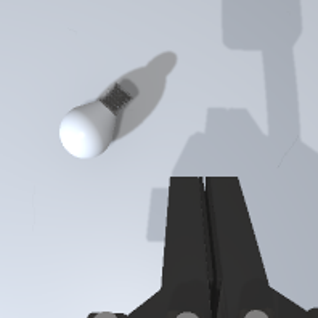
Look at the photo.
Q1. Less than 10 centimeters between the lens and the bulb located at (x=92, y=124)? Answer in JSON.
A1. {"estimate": false}

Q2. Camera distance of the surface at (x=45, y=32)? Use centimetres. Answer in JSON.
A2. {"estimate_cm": 23}

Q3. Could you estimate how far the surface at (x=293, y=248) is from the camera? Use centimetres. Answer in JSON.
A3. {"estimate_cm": 21}

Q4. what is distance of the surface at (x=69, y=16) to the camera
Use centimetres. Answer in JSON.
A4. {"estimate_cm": 23}

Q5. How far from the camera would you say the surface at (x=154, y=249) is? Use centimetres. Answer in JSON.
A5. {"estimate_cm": 21}

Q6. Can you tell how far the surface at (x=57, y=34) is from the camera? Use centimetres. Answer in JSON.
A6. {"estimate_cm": 23}

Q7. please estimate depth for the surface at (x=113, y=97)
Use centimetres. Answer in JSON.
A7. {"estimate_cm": 20}

